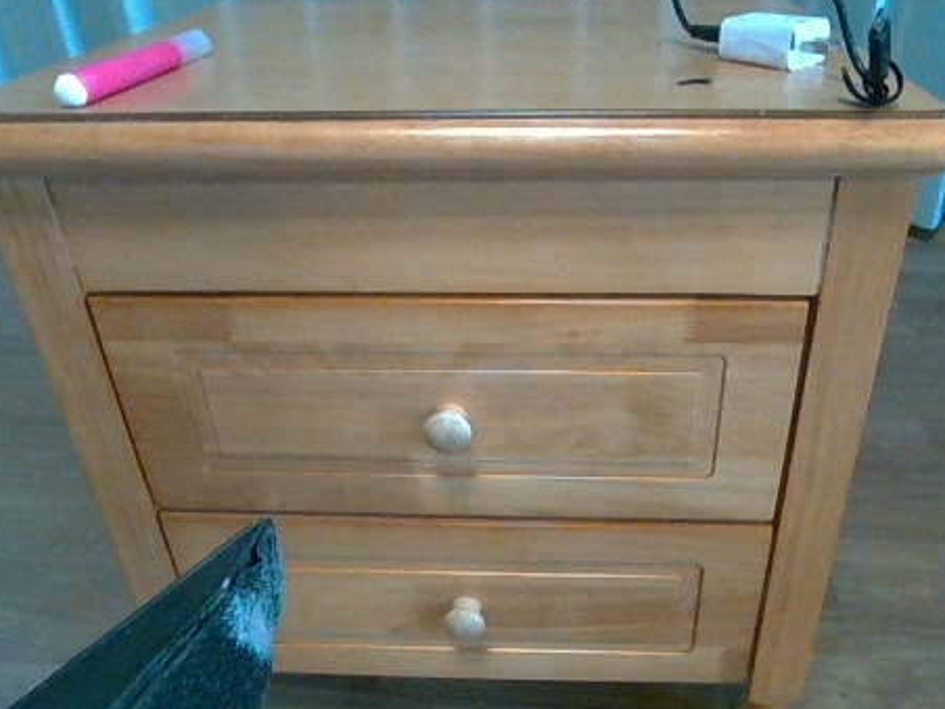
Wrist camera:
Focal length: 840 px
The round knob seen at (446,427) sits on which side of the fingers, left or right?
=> left
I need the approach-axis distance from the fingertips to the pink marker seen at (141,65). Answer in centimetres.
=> 37 cm
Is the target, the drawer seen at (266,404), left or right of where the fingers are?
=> left
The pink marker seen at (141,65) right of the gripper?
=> nope
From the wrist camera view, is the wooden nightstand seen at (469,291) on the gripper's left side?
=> yep
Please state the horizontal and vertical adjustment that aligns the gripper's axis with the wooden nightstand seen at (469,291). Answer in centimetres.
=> left: 4 cm and down: 11 cm
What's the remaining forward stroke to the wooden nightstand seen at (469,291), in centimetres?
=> 30 cm
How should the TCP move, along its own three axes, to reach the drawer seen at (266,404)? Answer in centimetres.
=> left: 16 cm, down: 18 cm and forward: 30 cm
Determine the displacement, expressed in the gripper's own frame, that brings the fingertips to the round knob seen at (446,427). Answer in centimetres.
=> left: 6 cm, down: 18 cm and forward: 29 cm
